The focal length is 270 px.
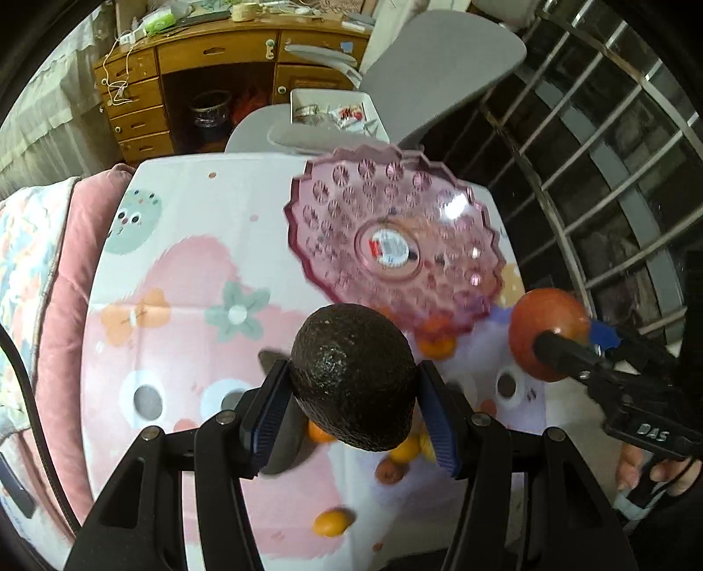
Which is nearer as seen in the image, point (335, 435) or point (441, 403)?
point (441, 403)

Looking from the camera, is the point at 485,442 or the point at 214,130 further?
the point at 214,130

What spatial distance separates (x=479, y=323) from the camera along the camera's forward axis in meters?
0.35

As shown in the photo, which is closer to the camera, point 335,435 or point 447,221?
point 335,435

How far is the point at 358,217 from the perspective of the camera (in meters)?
0.35

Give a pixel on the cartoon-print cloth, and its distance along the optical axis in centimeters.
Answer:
(185, 281), 27.8 centimeters

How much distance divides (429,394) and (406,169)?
0.35 m

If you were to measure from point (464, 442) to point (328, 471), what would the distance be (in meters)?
0.23

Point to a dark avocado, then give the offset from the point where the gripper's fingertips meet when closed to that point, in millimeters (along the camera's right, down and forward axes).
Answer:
(354,378), offset (2, -6, -36)

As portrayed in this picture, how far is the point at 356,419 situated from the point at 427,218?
33.9 cm

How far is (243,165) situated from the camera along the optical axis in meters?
0.36

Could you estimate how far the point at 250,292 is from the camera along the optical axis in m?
0.29

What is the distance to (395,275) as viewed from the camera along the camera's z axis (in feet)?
1.13

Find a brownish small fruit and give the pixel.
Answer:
[389,471]

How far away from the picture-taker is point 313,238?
28.7cm

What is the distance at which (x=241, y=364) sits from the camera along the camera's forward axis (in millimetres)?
265

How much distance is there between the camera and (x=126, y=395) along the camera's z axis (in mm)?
214

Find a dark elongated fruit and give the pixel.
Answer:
(273,358)

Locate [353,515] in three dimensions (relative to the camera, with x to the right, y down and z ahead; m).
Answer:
(0.004, 0.241, 0.229)

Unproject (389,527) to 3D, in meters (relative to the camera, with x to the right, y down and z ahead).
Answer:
(0.046, 0.268, 0.229)

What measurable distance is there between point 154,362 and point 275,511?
0.689 ft
